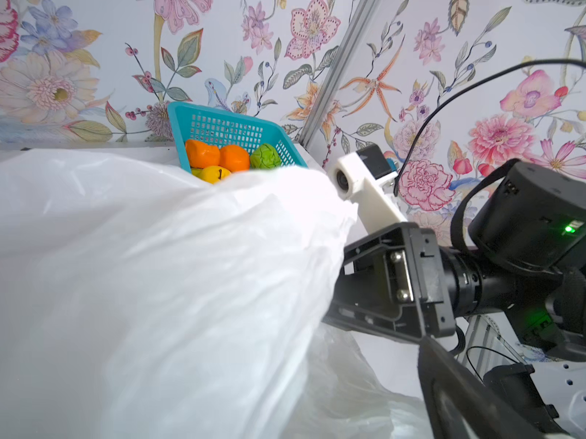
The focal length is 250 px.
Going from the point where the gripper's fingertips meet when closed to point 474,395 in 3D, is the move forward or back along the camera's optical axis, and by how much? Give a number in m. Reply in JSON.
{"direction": "back", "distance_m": 0.032}

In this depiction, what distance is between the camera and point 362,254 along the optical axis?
15.3 centimetres

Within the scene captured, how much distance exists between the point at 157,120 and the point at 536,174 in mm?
661

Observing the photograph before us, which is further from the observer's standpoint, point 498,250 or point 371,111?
point 371,111

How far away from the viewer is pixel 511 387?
330 millimetres

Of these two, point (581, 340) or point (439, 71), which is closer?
point (581, 340)

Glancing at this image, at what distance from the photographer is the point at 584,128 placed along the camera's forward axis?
17.16 inches

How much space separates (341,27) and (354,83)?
0.14 metres

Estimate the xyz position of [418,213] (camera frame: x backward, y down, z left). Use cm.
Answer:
(-69.5, -1.7, -36.8)

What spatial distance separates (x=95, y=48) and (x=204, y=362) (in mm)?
551

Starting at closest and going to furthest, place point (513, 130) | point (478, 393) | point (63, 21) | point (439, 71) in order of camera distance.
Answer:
point (478, 393)
point (63, 21)
point (513, 130)
point (439, 71)

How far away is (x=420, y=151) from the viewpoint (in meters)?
0.66

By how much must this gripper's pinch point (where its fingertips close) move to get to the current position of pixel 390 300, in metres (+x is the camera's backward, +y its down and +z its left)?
(-0.048, -0.004, -0.052)

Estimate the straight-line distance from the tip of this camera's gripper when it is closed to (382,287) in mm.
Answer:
75

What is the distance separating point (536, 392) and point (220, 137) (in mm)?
684

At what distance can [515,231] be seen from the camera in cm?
16.1

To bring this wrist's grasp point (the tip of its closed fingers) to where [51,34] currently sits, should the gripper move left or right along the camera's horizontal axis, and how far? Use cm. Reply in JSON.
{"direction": "left", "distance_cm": 37.6}

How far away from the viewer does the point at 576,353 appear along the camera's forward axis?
17.4cm

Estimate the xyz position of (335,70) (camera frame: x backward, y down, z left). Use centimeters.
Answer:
(-76.7, -44.5, -13.9)

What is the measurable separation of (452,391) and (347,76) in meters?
0.85

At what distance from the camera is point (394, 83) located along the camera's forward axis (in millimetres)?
668

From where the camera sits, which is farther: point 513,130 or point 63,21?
point 513,130

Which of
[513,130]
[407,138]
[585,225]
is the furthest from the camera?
[407,138]

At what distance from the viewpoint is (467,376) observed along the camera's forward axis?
0.07 m

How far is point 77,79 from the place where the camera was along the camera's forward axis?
1.485 ft

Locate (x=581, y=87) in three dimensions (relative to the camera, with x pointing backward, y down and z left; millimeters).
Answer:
(-428, -236, -554)

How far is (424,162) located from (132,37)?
0.70 metres
